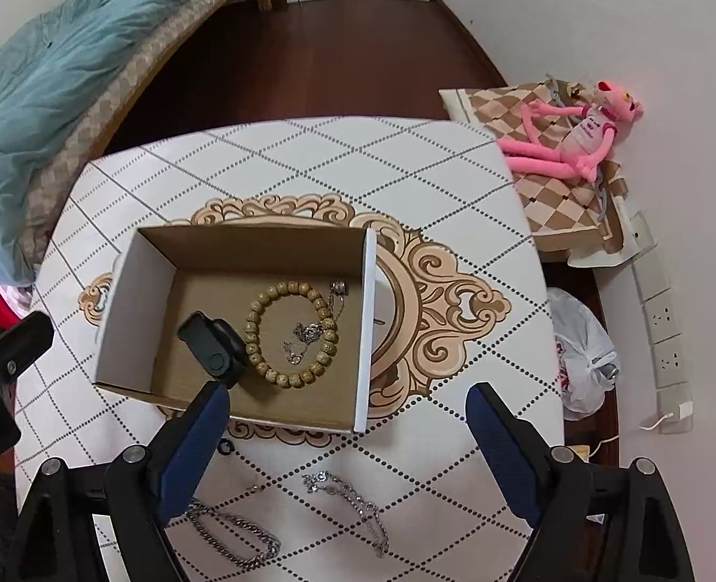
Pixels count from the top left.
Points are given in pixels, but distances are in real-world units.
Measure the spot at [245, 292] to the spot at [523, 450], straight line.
0.231 metres

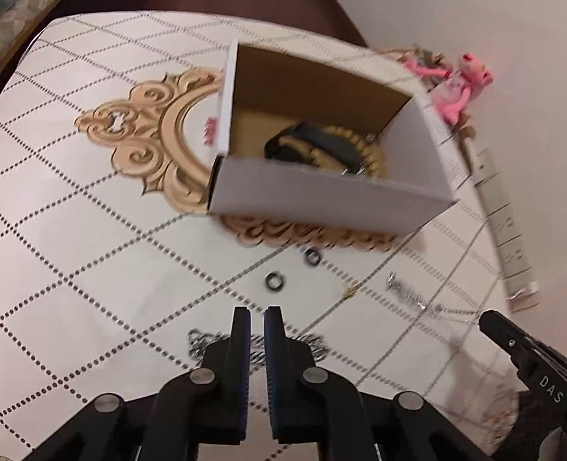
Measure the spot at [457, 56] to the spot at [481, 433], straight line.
0.999 metres

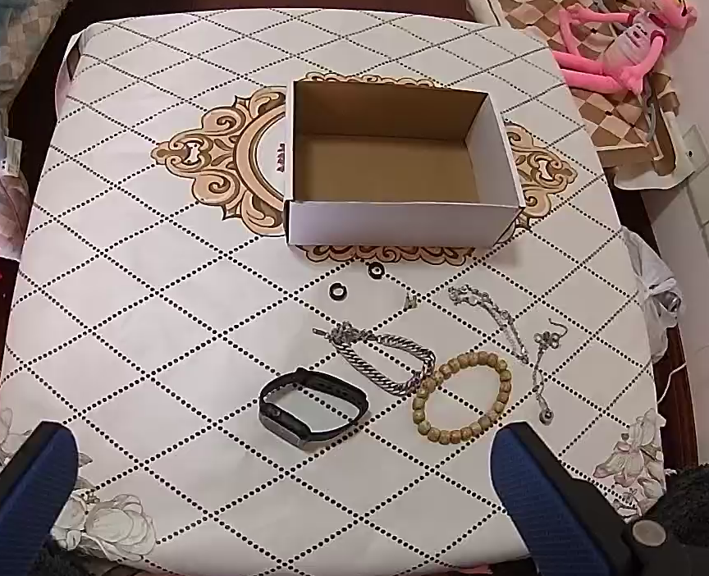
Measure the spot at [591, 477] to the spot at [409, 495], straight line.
0.160 metres

